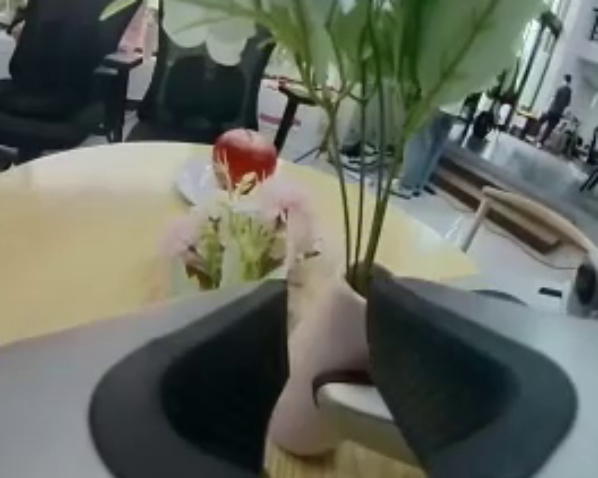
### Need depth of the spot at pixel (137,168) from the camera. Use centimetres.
Roughly 40.4 centimetres.

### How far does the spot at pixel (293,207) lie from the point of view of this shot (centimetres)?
27.8 centimetres or so.

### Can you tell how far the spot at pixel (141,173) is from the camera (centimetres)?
About 40.1 centimetres from the camera.

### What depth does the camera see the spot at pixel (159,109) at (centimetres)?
It's about 121.2 centimetres away.

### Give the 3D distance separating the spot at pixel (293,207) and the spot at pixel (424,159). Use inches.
Around 104.1 inches, point to point.

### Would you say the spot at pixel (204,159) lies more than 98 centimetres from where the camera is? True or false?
false

